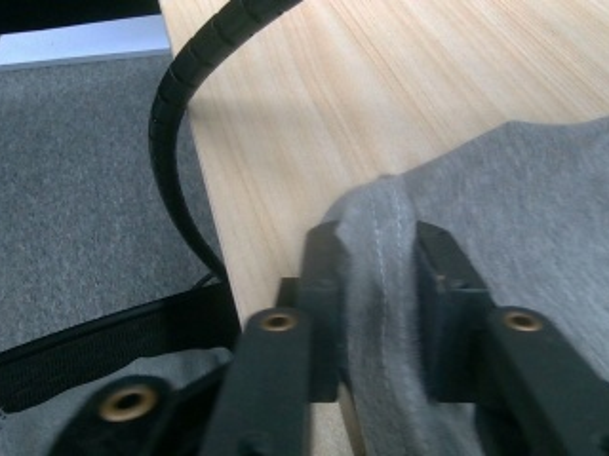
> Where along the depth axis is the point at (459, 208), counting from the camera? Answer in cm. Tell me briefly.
It's 10.0 cm away.
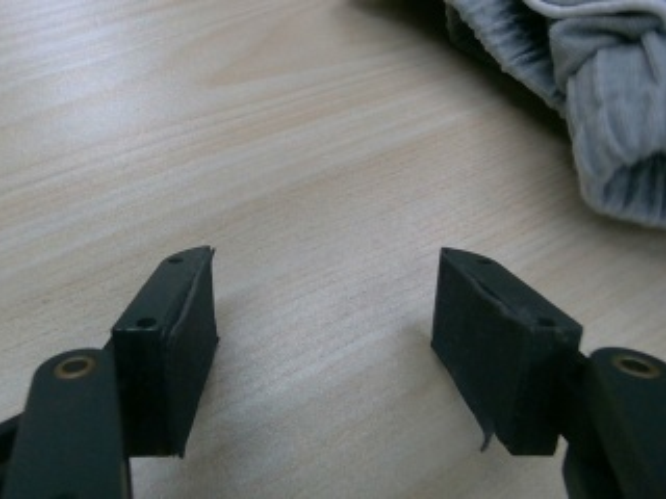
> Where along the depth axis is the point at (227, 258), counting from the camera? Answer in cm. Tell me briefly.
It's 11.9 cm away.
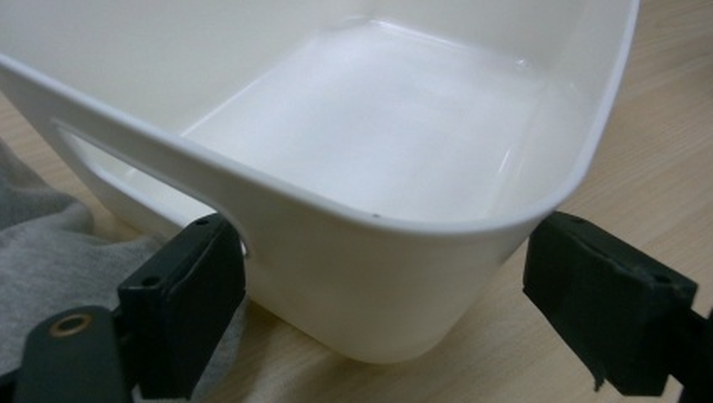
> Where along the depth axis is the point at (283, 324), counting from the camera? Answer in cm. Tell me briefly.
It's 14.7 cm away.
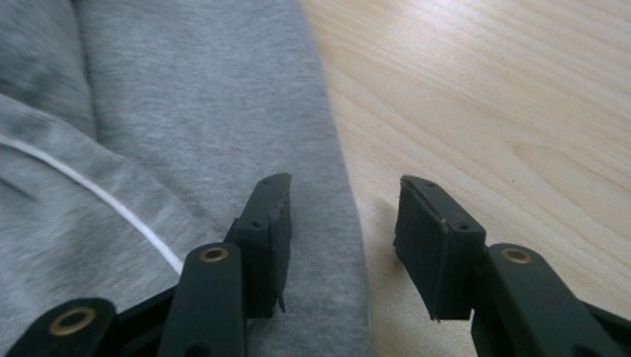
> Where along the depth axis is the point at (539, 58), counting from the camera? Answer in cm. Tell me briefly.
It's 14.7 cm away.
